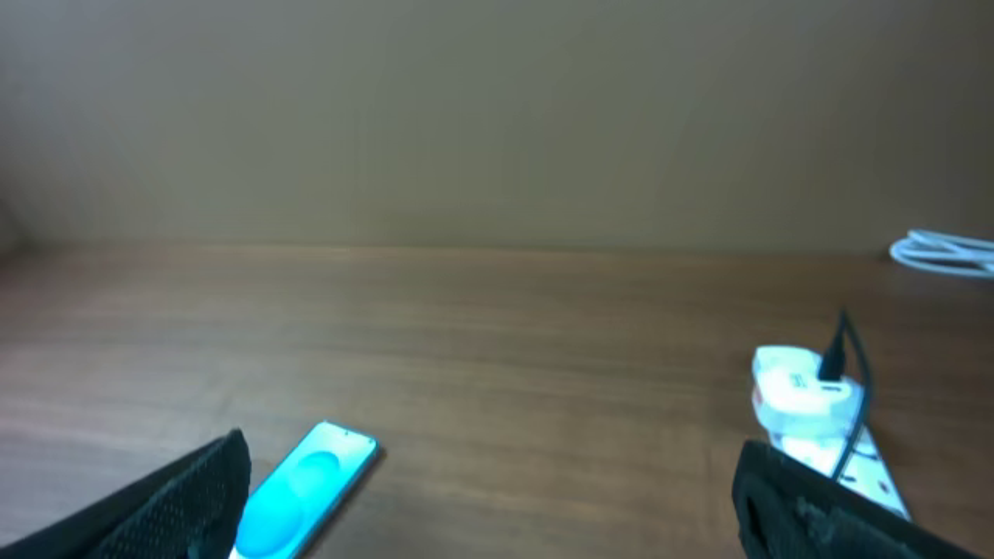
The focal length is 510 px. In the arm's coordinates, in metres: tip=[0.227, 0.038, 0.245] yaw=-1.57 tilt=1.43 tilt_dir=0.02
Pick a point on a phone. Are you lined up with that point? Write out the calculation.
Phone: at (298, 497)
Where the gripper would land if lowered vertically: below the picture
Error right in the picture ~ -0.170 m
Error up in the picture ~ 0.166 m
Picture right, in the arm's axes = (cos(yaw), sin(yaw)) = (cos(-1.57), sin(-1.57)) = (0.001, -1.000)
Picture up, in the arm's axes = (-sin(yaw), cos(yaw)) = (1.000, 0.001)
Move = error right * picture right + error up * picture up = -0.170 * (0.001, -1.000) + 0.166 * (1.000, 0.001) = (0.166, 0.170) m
New position = tip + move = (0.227, 0.038) + (0.166, 0.170) = (0.393, 0.208) m
Distance to move = sqrt(0.166**2 + 0.170**2) = 0.238 m
Lined up (within 0.02 m)? 0.238 >= 0.02, so no
